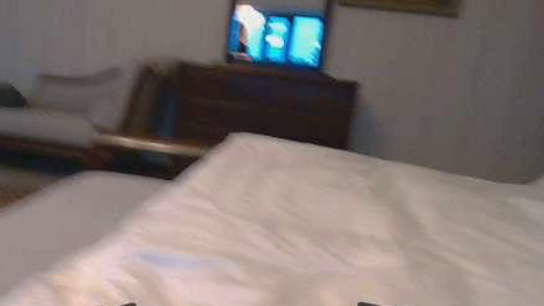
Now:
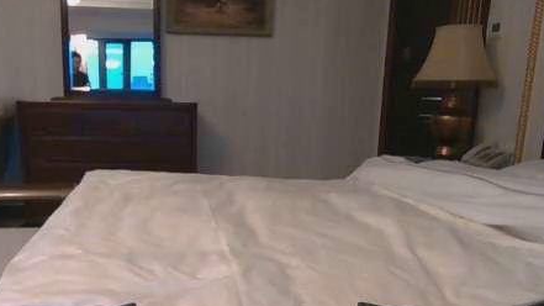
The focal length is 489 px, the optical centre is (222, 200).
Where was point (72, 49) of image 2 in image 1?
[237, 19]
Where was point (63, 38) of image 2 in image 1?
[231, 5]
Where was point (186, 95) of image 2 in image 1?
[349, 73]
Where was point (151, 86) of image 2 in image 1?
[312, 61]
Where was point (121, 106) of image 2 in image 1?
[279, 77]
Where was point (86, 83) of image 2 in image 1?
[247, 52]
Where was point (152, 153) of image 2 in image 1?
[302, 129]
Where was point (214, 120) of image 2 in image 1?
[374, 103]
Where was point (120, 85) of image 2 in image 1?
[280, 57]
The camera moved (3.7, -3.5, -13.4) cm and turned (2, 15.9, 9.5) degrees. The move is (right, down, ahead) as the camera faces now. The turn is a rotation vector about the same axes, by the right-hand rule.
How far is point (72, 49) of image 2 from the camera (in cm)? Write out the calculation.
In image 1: (237, 19)
Lens distortion: small
Without the rotation = (237, 19) rotated by (-2, -15.9, -9.5) degrees = (70, 43)
Disparity in y = 43 - 49 = -6 px, too small to triangulate
Depth by eye ≈ 348.6 cm
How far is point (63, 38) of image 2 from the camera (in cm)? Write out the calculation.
In image 1: (231, 5)
Lens distortion: small
Without the rotation = (231, 5) rotated by (-2, -15.9, -9.5) degrees = (61, 29)
Disparity in y = 29 - 38 = -9 px, too small to triangulate
Depth by eye ≈ 344.8 cm
